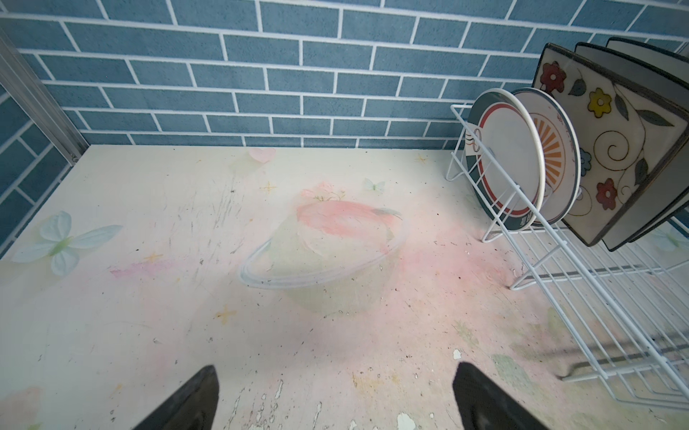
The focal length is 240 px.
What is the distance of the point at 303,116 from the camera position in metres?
0.473

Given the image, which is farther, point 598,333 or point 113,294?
point 598,333

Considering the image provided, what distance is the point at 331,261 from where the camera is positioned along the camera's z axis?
0.347 meters

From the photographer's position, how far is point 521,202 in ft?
1.116

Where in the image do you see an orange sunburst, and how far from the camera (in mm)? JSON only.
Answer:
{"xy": [555, 149], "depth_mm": 296}

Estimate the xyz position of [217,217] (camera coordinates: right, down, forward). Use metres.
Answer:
(-0.184, -0.018, 0.374)

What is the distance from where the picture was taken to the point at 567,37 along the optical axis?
16.88 inches

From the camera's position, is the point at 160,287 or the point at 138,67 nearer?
the point at 160,287

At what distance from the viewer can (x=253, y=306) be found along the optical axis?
300mm

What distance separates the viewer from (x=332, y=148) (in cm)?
50.4

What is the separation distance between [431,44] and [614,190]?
0.332 m

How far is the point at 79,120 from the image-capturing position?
17.25 inches

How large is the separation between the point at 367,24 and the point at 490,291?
0.423 m

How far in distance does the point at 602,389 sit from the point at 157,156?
727 mm

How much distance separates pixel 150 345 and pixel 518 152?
498 mm

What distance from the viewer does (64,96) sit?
0.407 metres

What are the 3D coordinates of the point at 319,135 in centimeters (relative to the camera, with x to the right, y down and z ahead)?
(-3.7, -18.7, 51.1)

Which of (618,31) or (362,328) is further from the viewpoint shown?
(618,31)
